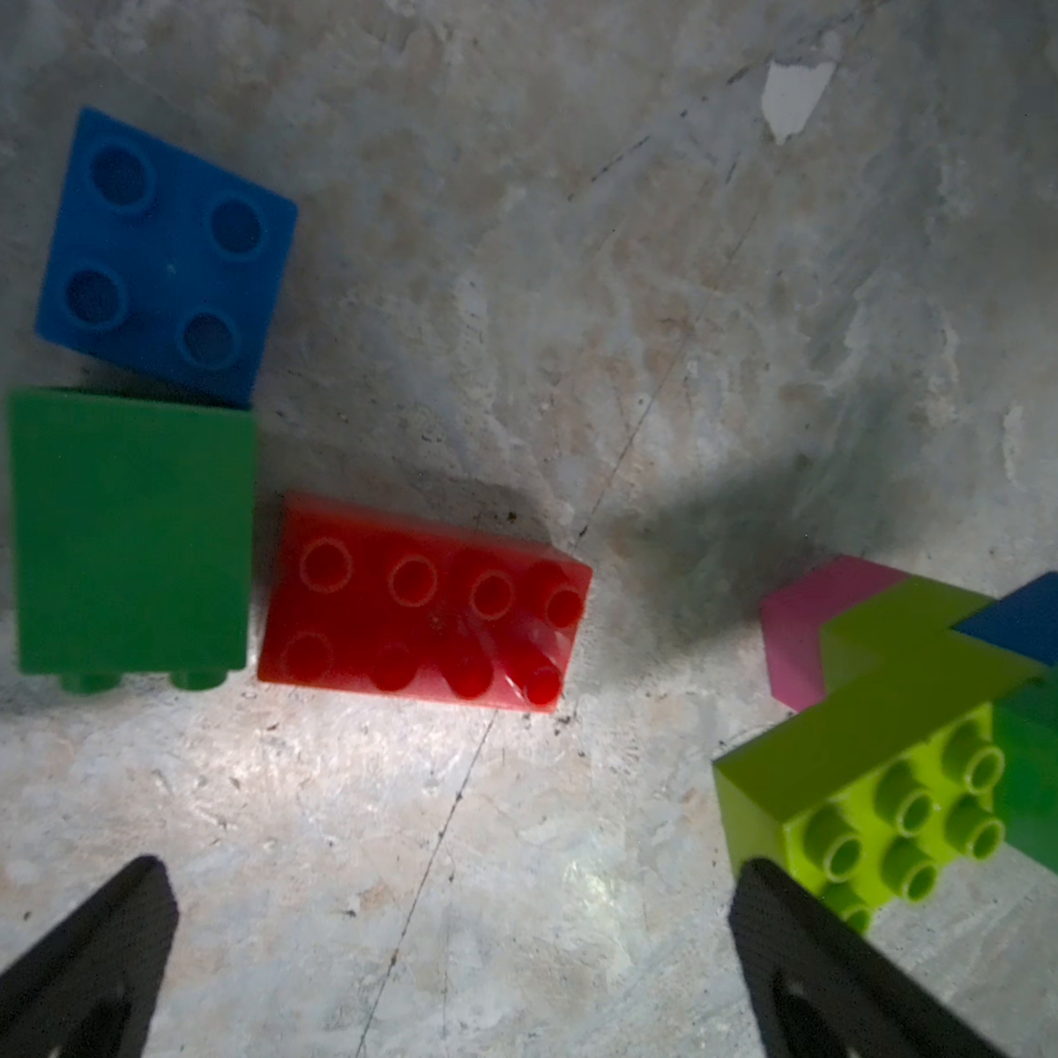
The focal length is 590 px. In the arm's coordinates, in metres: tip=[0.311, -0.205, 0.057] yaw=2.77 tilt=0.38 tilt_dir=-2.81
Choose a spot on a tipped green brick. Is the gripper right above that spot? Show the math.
Tipped green brick: at (135, 532)
Spot straight below the gripper: (392, 723)
Offset right in the picture ≈ -0.043 m
Offset up in the picture ≈ 0.052 m
Picture right, in the arm's axes = (cos(yaw), sin(yaw)) = (cos(2.77), sin(2.77)) = (-0.932, 0.363)
Picture up, in the arm's axes = (-sin(yaw), cos(yaw)) = (-0.363, -0.932)
Move = offset right × picture right + offset up × picture up = -0.043 × (-0.932, 0.363) + 0.052 × (-0.363, -0.932) = (0.021, -0.064) m
Target = tip + move = (0.311, -0.205) + (0.021, -0.064) = (0.332, -0.269) m
Distance to move = √(0.021² + (-0.064)²) = 0.067 m
Lined up (within 0.02 m)? 0.067 ≥ 0.02, so no
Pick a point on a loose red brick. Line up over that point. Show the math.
Loose red brick: at (421, 605)
Spot straight below the gripper: (392, 723)
Offset right in the picture ≈ 0.002 m
Offset up in the picture ≈ 0.033 m
Picture right, in the arm's axes = (cos(yaw), sin(yaw)) = (cos(2.77), sin(2.77)) = (-0.932, 0.363)
Picture up, in the arm's axes = (-sin(yaw), cos(yaw)) = (-0.363, -0.932)
Move = offset right × picture right + offset up × picture up = 0.002 × (-0.932, 0.363) + 0.033 × (-0.363, -0.932) = (-0.014, -0.030) m
Target = tip + move = (0.311, -0.205) + (-0.014, -0.030) = (0.297, -0.235) m
Distance to move = √((-0.014)² + (-0.030)²) = 0.033 m
Lined up before the move (within 0.02 m)? 0.033 ≥ 0.02, so no
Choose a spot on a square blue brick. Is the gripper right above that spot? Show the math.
Square blue brick: at (165, 255)
Spot straight below the gripper: (392, 723)
Offset right in the picture ≈ -0.037 m
Offset up in the picture ≈ 0.090 m
Picture right, in the arm's axes = (cos(yaw), sin(yaw)) = (cos(2.77), sin(2.77)) = (-0.932, 0.363)
Picture up, in the arm's axes = (-sin(yaw), cos(yaw)) = (-0.363, -0.932)
Move = offset right × picture right + offset up × picture up = -0.037 × (-0.932, 0.363) + 0.090 × (-0.363, -0.932) = (0.002, -0.097) m
Target = tip + move = (0.311, -0.205) + (0.002, -0.097) = (0.313, -0.302) m
Distance to move = √(0.002² + (-0.097)²) = 0.097 m
Lined up (within 0.02 m)? 0.097 ≥ 0.02, so no
